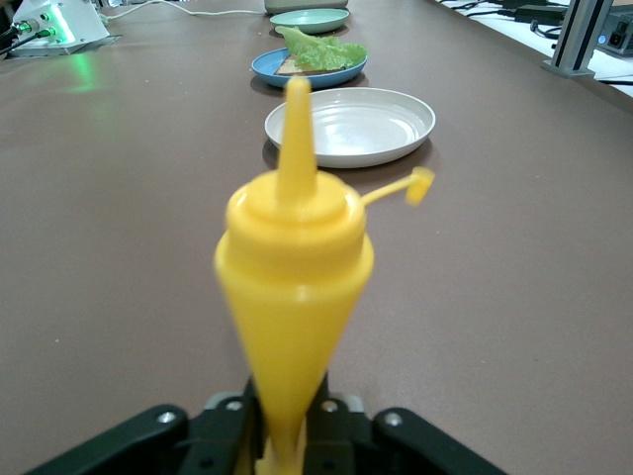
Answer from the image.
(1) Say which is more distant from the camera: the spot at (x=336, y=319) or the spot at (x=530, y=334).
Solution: spot at (x=530, y=334)
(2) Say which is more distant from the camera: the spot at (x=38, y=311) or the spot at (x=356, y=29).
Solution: spot at (x=356, y=29)
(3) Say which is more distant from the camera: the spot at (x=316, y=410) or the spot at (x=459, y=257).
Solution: spot at (x=459, y=257)
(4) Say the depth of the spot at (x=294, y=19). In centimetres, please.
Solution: 102.0
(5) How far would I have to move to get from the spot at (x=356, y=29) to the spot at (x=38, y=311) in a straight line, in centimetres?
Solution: 91.3
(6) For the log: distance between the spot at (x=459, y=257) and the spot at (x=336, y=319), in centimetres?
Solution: 21.7
